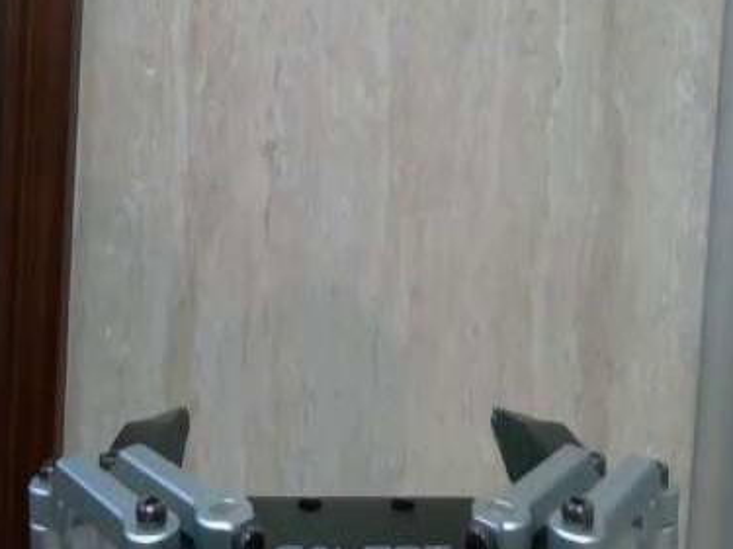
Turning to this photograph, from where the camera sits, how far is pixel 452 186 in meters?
0.526

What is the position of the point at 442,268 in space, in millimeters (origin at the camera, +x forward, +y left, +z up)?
(530, -61, 5)

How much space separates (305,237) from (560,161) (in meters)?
0.216

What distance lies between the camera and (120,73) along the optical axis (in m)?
0.484

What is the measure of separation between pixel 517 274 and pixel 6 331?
1.348ft

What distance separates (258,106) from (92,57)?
0.447ft

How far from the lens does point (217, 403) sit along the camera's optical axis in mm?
514

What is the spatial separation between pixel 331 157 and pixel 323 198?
26 millimetres

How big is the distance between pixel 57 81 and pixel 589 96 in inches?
16.83

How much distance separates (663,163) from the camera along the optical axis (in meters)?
0.548

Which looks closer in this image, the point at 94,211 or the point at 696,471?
the point at 94,211

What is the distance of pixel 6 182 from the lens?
46.5 cm

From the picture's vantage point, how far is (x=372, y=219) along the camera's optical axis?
0.519 m

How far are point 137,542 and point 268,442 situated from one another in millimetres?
404

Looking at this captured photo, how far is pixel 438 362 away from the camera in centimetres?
53.6

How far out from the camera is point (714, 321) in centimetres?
55.3

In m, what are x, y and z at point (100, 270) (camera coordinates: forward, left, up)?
(0.493, 0.215, 0.003)

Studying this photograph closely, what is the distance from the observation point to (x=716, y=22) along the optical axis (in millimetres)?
544

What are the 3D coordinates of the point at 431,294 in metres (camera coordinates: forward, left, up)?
(0.530, -0.052, -0.011)
